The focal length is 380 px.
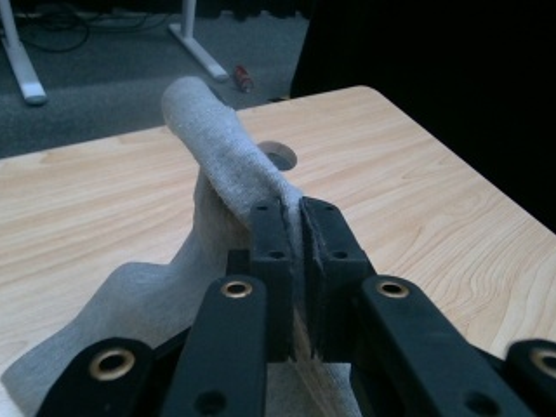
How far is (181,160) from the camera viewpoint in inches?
14.92

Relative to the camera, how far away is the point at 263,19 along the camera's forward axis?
7.310 feet

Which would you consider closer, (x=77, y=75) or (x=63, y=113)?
(x=63, y=113)

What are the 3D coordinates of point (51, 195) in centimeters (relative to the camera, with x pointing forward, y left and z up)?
(31.0, 19.4, 1.1)

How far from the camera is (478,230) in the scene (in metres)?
0.432

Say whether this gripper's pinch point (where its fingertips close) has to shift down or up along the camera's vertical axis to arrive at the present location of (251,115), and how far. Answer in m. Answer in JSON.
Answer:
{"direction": "up", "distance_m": 0.121}

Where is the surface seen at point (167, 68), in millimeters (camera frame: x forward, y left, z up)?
(1615, 482, 611)

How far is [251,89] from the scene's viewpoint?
5.537ft

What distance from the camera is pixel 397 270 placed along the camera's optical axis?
0.360 metres

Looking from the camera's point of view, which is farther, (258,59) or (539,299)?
(258,59)

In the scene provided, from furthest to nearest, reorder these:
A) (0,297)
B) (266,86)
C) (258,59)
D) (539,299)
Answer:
(258,59)
(266,86)
(539,299)
(0,297)

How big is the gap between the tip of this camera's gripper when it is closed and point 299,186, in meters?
0.288

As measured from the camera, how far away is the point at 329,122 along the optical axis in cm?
49.6

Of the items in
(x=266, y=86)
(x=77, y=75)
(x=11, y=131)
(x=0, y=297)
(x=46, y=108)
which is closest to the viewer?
(x=0, y=297)

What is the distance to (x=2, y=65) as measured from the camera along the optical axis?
4.412 feet

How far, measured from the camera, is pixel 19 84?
126.1 cm

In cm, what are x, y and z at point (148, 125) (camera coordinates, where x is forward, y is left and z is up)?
(133.5, 46.8, 29.8)

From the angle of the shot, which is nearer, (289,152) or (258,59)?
(289,152)

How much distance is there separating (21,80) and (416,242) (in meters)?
1.445

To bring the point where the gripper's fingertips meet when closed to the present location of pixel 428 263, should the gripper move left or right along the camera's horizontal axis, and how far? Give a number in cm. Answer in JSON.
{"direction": "right", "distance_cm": 14.4}

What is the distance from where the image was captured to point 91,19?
67.95 inches

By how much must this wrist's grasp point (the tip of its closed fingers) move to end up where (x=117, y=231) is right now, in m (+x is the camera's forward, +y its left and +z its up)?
(0.191, 0.136, -0.012)

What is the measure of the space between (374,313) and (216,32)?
2154 mm

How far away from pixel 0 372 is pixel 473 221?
45.6 cm

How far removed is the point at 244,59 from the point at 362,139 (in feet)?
4.986

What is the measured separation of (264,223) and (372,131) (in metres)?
0.445

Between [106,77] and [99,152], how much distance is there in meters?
1.310
